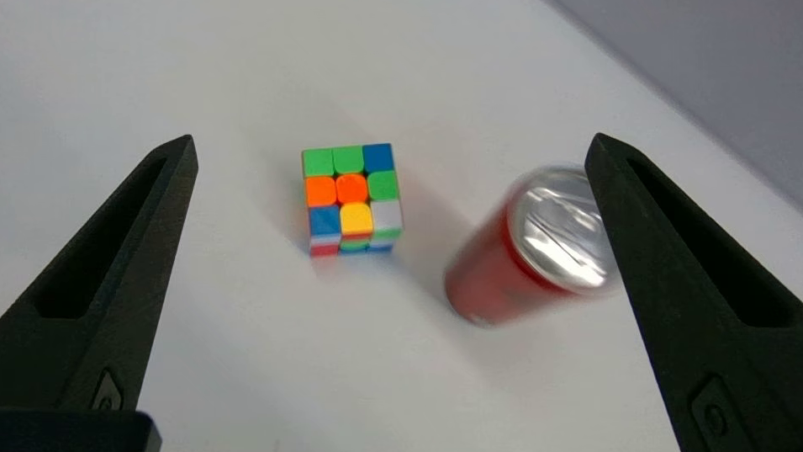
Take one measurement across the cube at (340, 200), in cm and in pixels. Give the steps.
True span: about 6.0 cm
Opposite edges: (305, 204), (399, 195)
Span in the image = sqrt((399 - 305)^2 + (204 - 195)^2) = 94 px
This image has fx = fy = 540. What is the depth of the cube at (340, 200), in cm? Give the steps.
Distance = focal length * true span / span in the image = 540 * 6.0 / 94 = 34.5 cm
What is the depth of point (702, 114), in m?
0.469
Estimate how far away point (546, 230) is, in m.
0.241
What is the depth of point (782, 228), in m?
0.436
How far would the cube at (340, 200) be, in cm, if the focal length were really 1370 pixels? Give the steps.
Distance = focal length * true span / span in the image = 1370 * 6.0 / 94 = 87.4 cm
